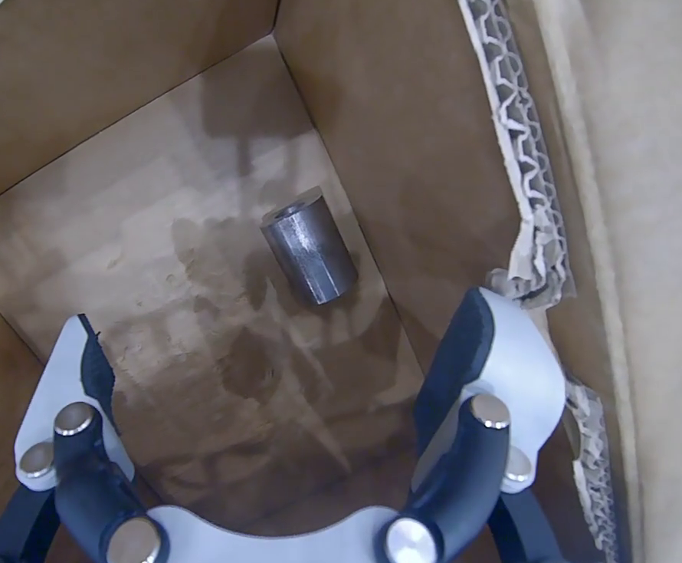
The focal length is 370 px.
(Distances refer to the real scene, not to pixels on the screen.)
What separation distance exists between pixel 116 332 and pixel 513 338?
21.9cm

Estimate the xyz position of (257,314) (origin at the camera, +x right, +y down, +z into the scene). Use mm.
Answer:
(-55, 23, 232)

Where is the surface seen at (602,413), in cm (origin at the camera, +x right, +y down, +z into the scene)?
(7.1, 3.6, 10.8)

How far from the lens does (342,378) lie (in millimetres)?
257

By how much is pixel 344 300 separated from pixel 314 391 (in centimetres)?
6.7

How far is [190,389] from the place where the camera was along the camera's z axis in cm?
23.4

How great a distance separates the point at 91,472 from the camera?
6.3 centimetres

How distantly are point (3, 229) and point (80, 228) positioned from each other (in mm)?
44

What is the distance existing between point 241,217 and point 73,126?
98 mm

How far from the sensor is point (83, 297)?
0.669 feet

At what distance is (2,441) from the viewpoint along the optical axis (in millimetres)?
169

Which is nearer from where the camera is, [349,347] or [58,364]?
[58,364]

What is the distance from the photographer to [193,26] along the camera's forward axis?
5.75 inches

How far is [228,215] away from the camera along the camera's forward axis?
0.212 meters

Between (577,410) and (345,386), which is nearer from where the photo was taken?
(577,410)

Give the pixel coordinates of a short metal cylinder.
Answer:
(306, 251)

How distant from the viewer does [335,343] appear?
0.249 m

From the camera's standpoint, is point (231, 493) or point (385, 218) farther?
point (231, 493)
